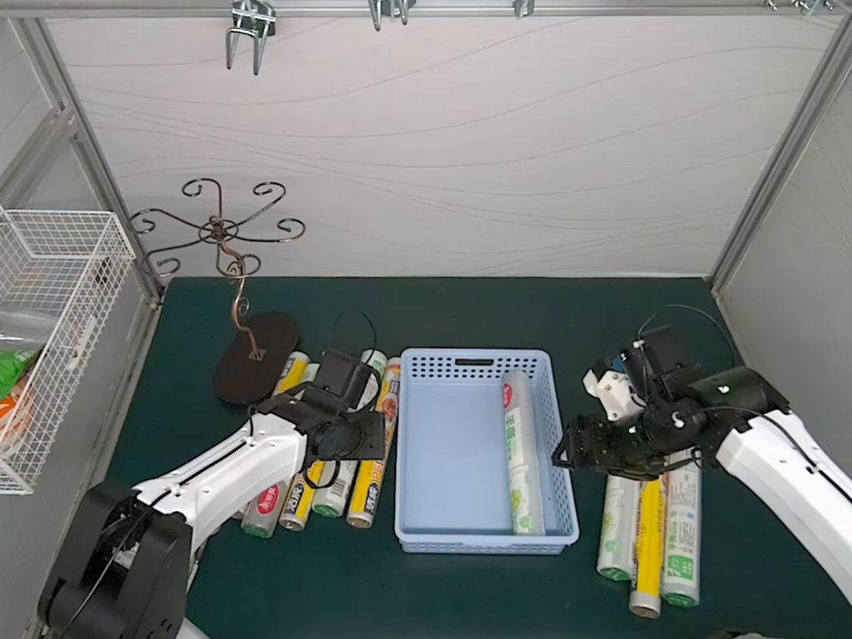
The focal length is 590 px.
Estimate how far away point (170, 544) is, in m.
0.436
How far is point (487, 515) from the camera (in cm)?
90.9
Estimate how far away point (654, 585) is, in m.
0.819
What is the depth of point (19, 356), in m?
0.612
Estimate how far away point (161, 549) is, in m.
0.438
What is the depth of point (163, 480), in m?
0.497
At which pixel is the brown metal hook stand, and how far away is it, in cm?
(221, 233), 85.8 cm
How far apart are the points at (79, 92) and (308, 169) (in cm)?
37.3
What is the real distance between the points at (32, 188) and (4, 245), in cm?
10.8
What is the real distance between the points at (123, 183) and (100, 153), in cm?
6.8
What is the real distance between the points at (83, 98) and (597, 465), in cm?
94.5
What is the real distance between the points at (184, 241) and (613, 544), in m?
0.746
